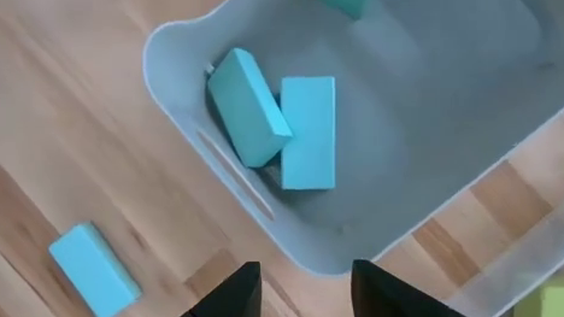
the yellow-green block at (557, 316) ahead of fingertips along the tool axis: 8.0 cm
the light blue rectangular block at (307, 95) approach depth from the gripper tips: 12.4 cm
the yellow-green block at (557, 316) side-to-side offset from the gripper axis: Right by 14.2 cm
the light blue rectangular block at (307, 95) vertical offset from gripper line, end-effector frame: Up by 3.9 cm
